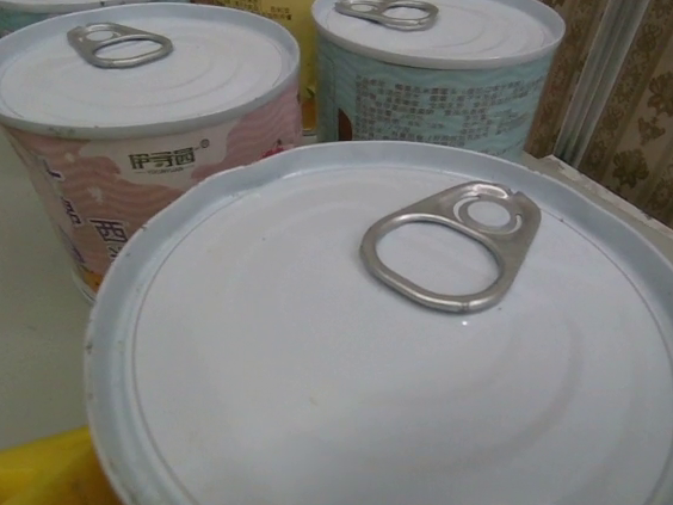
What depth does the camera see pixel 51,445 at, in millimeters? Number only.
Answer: 78
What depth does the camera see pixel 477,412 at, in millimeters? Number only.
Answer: 69
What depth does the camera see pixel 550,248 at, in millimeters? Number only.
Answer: 94
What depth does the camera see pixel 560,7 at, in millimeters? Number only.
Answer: 687
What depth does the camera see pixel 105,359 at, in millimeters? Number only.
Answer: 71
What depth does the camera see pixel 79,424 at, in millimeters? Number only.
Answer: 108
